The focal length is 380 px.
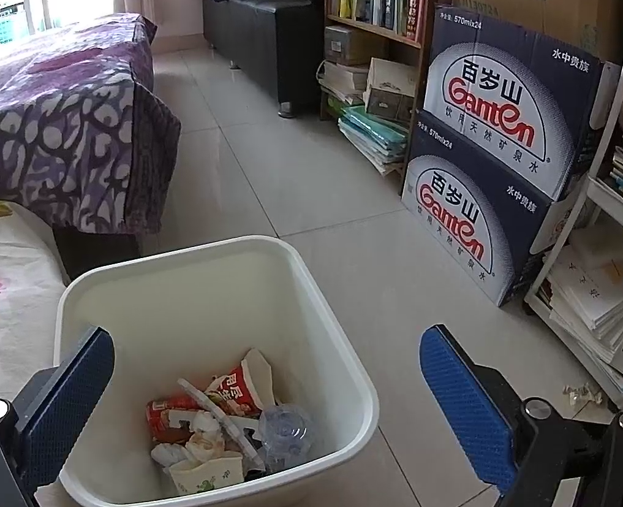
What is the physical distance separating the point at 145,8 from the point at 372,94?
6.065ft

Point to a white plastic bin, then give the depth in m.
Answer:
(313, 295), 0.316 m

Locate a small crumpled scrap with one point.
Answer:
(581,393)

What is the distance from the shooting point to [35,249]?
0.36 m

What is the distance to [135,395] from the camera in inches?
15.61

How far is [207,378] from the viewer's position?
0.44m

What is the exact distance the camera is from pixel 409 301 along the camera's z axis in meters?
0.67

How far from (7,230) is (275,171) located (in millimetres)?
696

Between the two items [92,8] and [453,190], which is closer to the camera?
[453,190]

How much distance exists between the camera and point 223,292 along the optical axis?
0.37 meters

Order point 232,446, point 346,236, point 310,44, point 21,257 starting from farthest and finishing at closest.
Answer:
point 310,44 → point 346,236 → point 232,446 → point 21,257

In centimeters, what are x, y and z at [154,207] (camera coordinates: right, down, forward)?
(-25.2, -7.2, 56.9)

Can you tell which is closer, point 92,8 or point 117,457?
point 117,457

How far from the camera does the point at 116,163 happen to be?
0.48 meters

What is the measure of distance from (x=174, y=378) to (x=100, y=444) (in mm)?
175

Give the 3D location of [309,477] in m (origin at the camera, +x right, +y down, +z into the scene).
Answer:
(0.002, 0.137, 0.204)

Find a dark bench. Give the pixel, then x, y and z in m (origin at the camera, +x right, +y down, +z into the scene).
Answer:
(263,22), at (-0.138, -0.741, 1.051)

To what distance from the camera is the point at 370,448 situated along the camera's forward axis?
18.45 inches

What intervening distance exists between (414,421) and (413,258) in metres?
0.35

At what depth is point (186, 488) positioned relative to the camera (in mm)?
350
